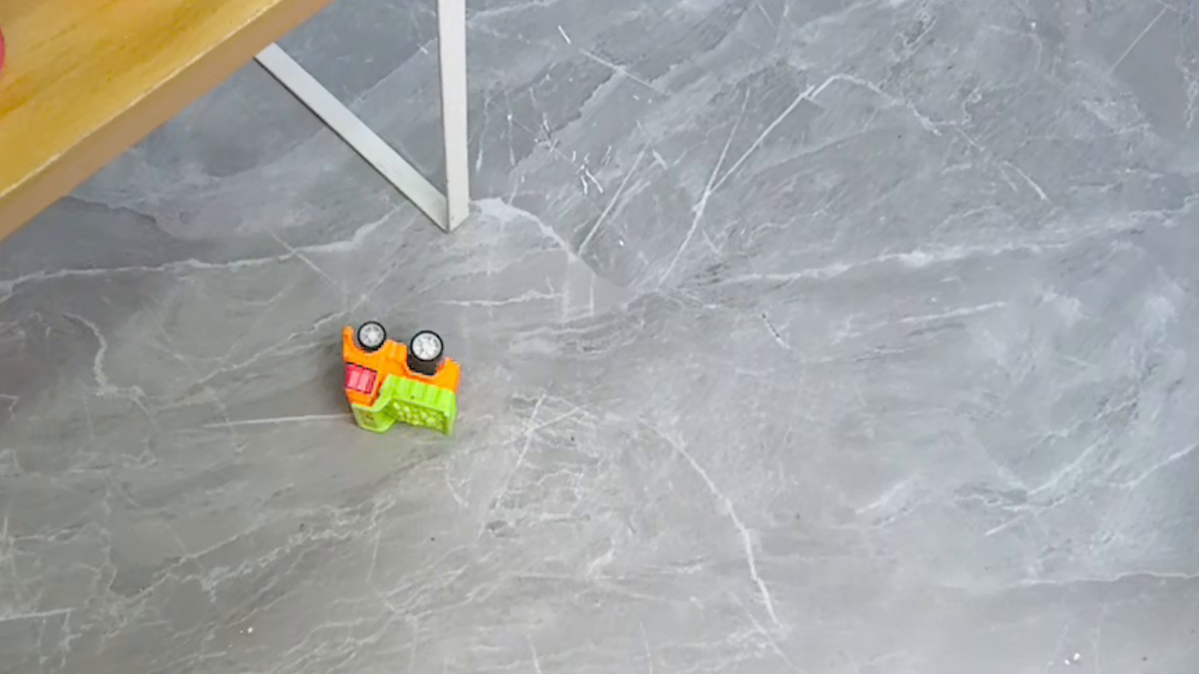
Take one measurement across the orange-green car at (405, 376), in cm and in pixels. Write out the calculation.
Actual size ~ 4.5 cm
Opposite edges: (341, 374), (460, 379)
Size in pixels = sqrt((460 - 341)**2 + (379 - 374)**2) = 119 px
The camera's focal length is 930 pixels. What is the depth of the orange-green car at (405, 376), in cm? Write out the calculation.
Depth = focal length * actual size / size in pixels = 930 * 4.5 / 119 = 35.2 cm
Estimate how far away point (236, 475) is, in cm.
36.5
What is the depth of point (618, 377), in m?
0.398
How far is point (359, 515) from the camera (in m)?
0.364
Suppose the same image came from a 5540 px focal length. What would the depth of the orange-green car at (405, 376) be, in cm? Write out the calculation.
Depth = focal length * actual size / size in pixels = 5540 * 4.5 / 119 = 209.5 cm
